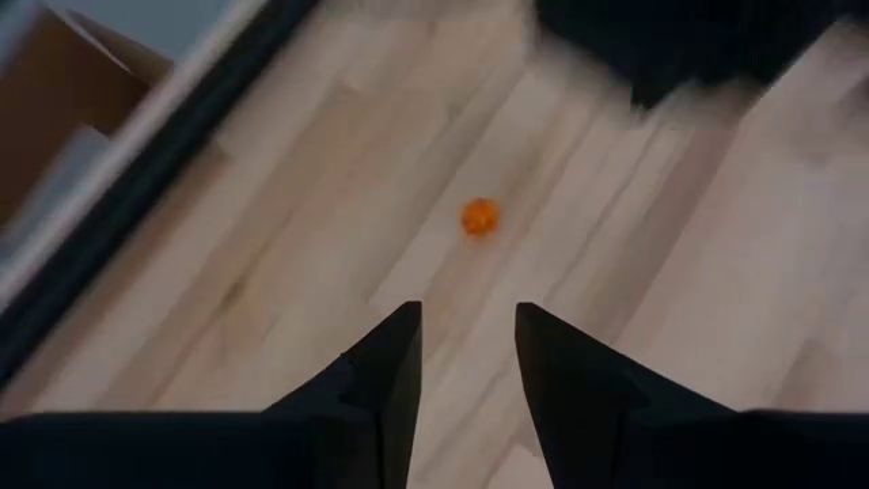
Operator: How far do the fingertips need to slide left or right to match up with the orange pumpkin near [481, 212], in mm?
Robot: 15 millimetres to the right.
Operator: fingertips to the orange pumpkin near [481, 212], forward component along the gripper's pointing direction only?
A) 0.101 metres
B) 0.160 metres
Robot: B) 0.160 metres
